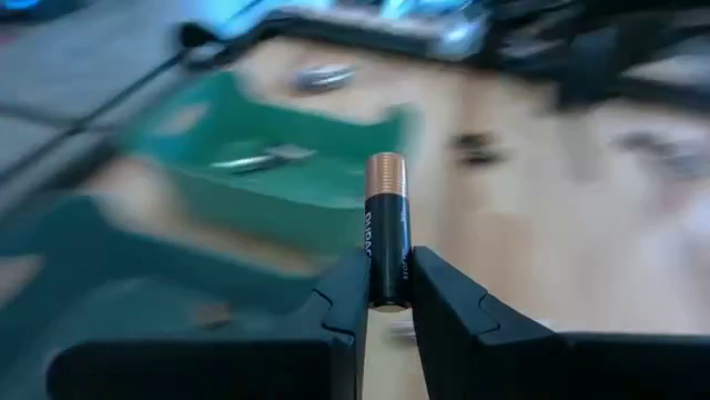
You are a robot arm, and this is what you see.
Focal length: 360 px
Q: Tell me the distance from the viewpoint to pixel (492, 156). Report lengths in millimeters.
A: About 397 millimeters
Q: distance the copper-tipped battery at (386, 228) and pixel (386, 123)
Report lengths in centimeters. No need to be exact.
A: About 25 centimeters
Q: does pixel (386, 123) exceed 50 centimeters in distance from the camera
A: No
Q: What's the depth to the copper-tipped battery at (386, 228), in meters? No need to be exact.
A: About 0.10 meters
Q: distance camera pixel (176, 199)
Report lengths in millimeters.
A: About 288 millimeters
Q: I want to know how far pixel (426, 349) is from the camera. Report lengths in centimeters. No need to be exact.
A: About 8 centimeters
